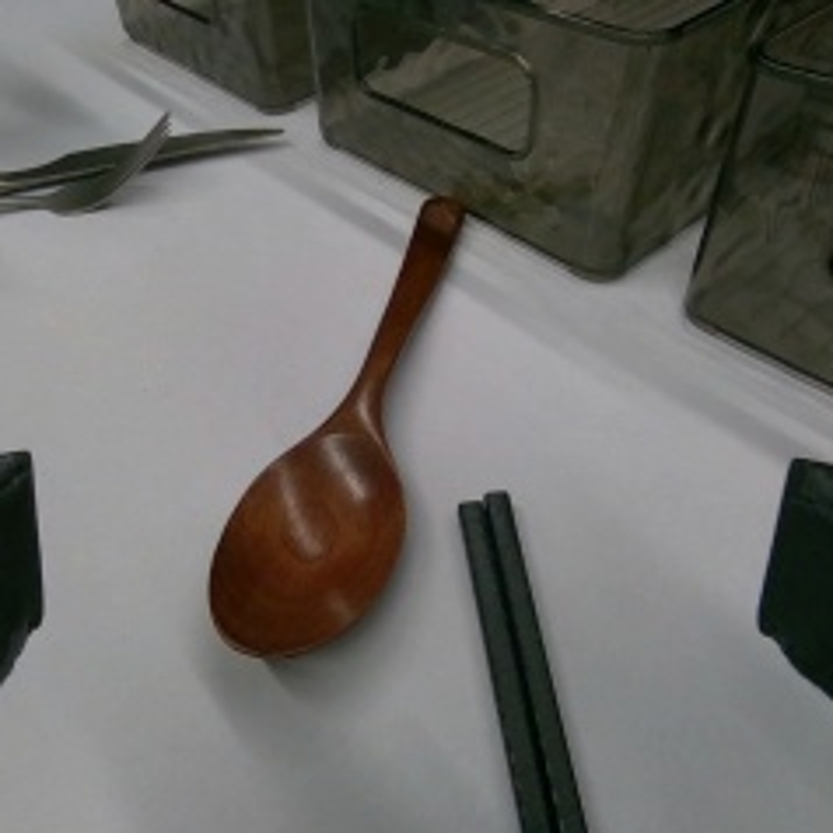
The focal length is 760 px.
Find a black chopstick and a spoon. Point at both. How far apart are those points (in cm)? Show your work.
Black chopstick: pixel (540, 736), depth ~ 14.7 cm
Spoon: pixel (313, 533), depth ~ 17.3 cm
Gap across the image ~ 5.7 cm
Depth gap = 17.3 - 14.7 = 2.6 cm
Total distance = sqrt(gap across the image**2 + depth gap**2) = sqrt(5.7**2 + 2.6**2) = 6.3 cm
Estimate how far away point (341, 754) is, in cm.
15.2
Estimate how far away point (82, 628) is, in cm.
17.8
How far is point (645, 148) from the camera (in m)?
0.21
